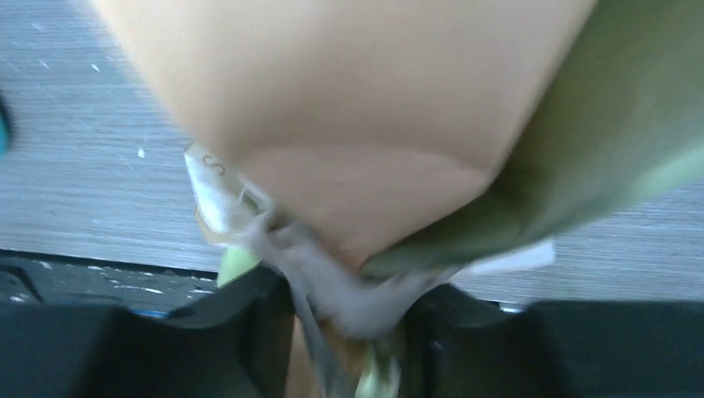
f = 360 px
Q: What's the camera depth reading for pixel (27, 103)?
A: roughly 23.5 cm
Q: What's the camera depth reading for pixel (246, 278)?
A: roughly 9.9 cm
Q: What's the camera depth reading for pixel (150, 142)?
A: roughly 23.7 cm
